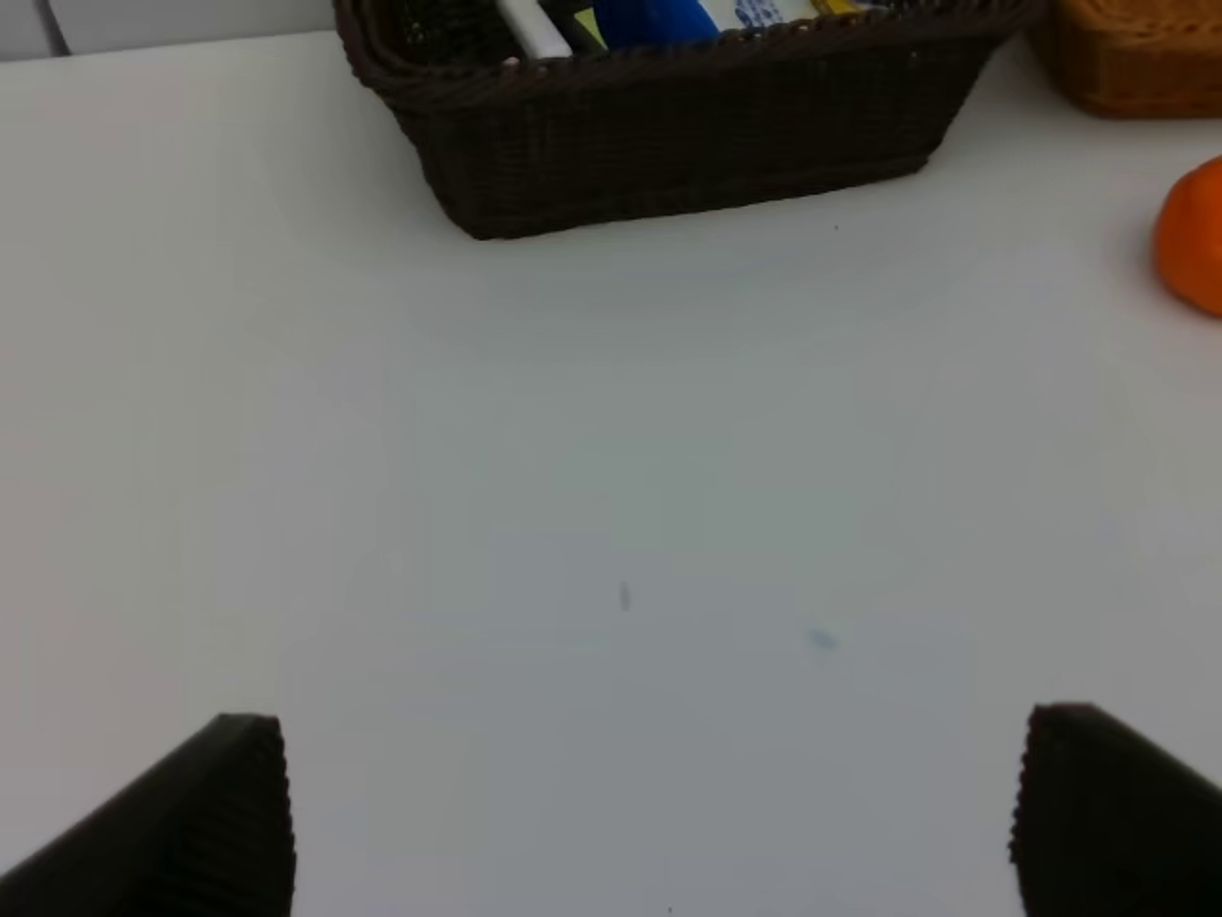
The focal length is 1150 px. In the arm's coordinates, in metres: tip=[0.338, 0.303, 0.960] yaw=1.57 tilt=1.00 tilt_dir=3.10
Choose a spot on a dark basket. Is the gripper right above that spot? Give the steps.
Dark basket: pixel (829, 104)
Spot straight below the gripper: below the image
Gap right in the image ≈ 0.105 m
Gap up in the image ≈ 0.375 m
Image right, in the arm's axes = (cos(yaw), sin(yaw)) = (cos(1.57), sin(1.57)) = (0.001, 1.000)
Image up, in the arm's axes = (-sin(yaw), cos(yaw)) = (-1.000, 0.001)
Move = gap right × image right + gap up × image up = 0.105 × (0.001, 1.000) + 0.375 × (-1.000, 0.001) = (-0.375, 0.105) m
Goal = tip + move = (0.338, 0.303) + (-0.375, 0.105) = (-0.037, 0.408) m
Distance to move = √((-0.375)² + 0.105²) = 0.389 m
Lined up (within 0.02 m)? 0.389 ≥ 0.02, so no
